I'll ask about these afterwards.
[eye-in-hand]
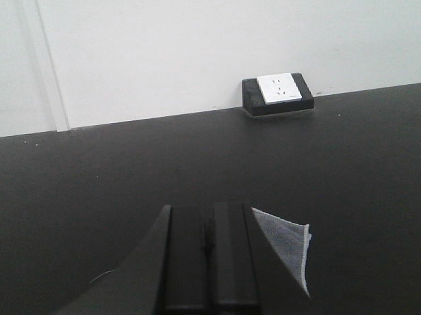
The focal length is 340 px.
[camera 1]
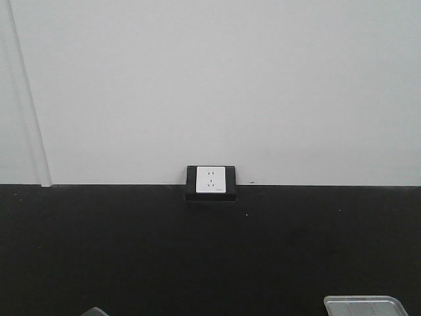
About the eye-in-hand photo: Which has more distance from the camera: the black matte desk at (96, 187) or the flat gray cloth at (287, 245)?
the black matte desk

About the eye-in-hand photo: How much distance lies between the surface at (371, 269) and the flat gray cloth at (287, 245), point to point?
8.2cm

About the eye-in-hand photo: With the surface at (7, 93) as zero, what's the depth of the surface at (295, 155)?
-17.2cm

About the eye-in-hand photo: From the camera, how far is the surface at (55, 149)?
68.5cm

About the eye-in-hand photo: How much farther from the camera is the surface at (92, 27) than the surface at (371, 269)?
38.8cm

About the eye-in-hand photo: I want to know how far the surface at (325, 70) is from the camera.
86.3cm

